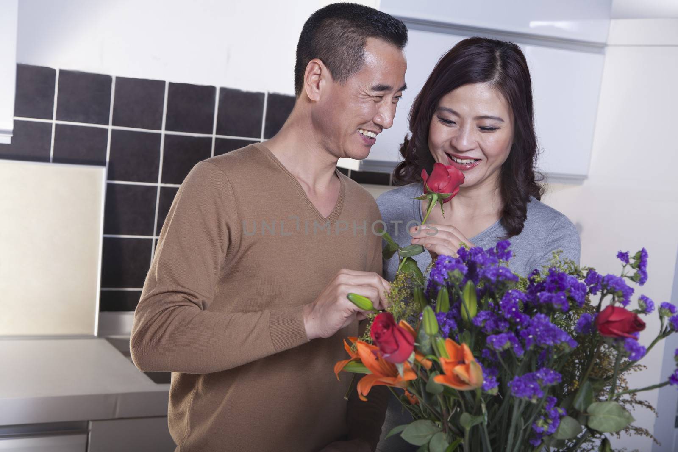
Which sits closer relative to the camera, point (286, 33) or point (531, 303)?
point (531, 303)

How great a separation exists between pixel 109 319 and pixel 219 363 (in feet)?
4.33

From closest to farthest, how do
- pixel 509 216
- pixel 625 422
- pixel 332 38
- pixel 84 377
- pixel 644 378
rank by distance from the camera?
pixel 625 422, pixel 332 38, pixel 509 216, pixel 84 377, pixel 644 378

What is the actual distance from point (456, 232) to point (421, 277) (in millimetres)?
302

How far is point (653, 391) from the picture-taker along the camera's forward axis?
187cm

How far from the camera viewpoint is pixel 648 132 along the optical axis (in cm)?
191

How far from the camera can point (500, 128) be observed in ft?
4.05

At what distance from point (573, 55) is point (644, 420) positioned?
1116 millimetres

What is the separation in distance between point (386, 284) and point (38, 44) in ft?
5.00

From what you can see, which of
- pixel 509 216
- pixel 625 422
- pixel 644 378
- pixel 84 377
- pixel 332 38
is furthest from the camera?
pixel 644 378

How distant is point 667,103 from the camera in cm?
186

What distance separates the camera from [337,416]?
1.07 metres

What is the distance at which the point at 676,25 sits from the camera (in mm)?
1819

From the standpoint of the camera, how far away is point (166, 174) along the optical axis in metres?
2.03

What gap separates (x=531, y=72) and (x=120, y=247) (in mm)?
1385

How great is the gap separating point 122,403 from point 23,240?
2.07 ft

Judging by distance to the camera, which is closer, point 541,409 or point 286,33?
point 541,409

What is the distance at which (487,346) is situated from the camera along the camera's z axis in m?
0.57

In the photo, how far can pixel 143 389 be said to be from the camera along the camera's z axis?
156cm

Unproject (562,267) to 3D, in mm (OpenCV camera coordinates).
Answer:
(236, 44, 673)

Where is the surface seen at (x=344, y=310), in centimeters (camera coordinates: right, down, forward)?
(1, 11, 80)

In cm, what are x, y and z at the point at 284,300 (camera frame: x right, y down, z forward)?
(-9, 12, 100)

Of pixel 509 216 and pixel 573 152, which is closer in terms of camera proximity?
pixel 509 216
